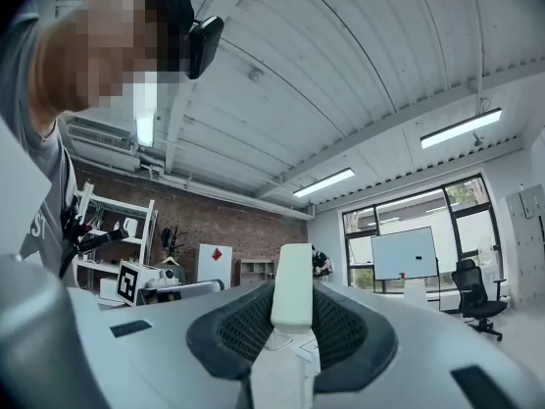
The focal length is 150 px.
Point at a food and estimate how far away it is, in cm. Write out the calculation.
Location: (294, 278)
Endpoints: (274, 287), (312, 288)
Size in the image = sqrt((312 - 274)**2 + (288 - 287)**2) = 38 px
Actual size ~ 2.5 cm
Depth = focal length * actual size / size in the image = 150 * 2.5 / 38 = 9.9 cm
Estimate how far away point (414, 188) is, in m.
2.747
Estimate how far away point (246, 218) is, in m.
3.375
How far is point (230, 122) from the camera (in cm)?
164.5
